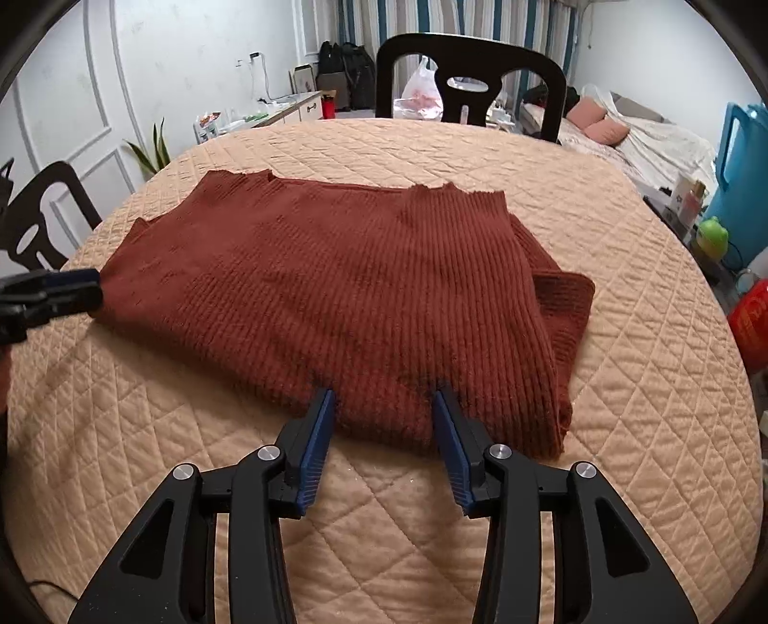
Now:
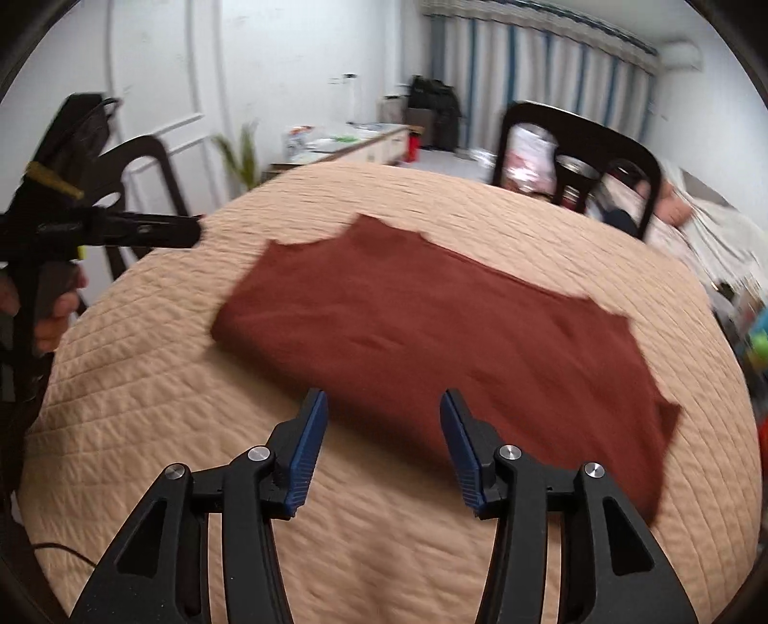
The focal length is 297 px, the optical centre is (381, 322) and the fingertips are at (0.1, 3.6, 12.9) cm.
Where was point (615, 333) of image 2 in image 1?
[477, 211]
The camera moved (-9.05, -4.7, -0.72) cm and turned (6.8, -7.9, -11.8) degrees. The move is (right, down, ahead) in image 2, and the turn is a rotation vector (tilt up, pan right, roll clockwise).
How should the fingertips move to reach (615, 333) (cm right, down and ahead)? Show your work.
Match in image 1: (477, 211)
Lens distortion: too large to triangulate
Depth by eye ≈ 19.7 cm
Right of the camera ≈ 20.2 cm
Down from the camera ≈ 1.0 cm
From the fingertips = (right, down, depth) − fingertips = (20.2, 1.0, 19.7) − (0.1, 3.6, 12.9) = (20.1, -2.6, 6.8) cm
If I closed now, would that point be between the fingertips? no
